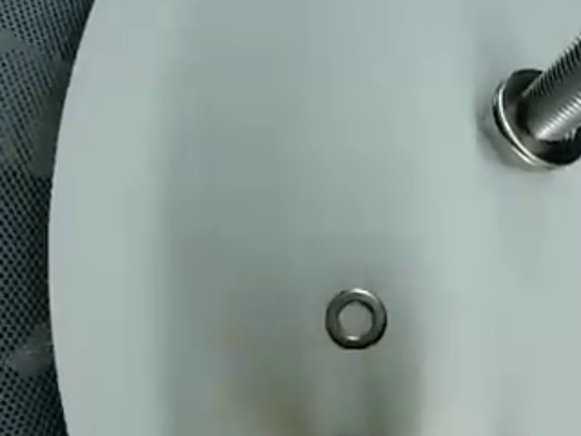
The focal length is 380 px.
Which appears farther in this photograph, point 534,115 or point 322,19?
point 322,19

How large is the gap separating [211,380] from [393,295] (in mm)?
67

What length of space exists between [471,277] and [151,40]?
0.158m

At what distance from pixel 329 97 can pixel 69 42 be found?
15.4 centimetres

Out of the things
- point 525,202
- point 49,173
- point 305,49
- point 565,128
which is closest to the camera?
point 565,128

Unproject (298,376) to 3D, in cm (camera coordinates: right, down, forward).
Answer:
(0.2, 5.0, 11.5)

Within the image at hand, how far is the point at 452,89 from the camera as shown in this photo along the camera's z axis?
12.8 cm

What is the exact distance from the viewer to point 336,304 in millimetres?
118

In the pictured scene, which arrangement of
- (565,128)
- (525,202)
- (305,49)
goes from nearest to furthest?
(565,128) → (525,202) → (305,49)

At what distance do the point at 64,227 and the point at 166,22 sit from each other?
9.6 centimetres

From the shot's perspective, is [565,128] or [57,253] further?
[57,253]

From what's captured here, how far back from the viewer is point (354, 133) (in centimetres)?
12.8

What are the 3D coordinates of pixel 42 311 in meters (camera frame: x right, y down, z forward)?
(-0.115, 0.036, 0.145)

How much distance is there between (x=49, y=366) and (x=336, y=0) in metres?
0.197

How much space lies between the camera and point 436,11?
135 millimetres

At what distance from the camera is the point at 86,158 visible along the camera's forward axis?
0.141 m

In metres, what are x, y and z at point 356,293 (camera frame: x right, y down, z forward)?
(0.021, 0.024, 0.118)

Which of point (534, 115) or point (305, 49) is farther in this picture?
point (305, 49)

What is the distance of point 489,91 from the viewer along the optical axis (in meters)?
0.126

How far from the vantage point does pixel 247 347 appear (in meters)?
0.119

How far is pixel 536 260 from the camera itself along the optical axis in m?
0.113

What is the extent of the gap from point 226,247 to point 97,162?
0.067 m

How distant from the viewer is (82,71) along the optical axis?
0.495 feet
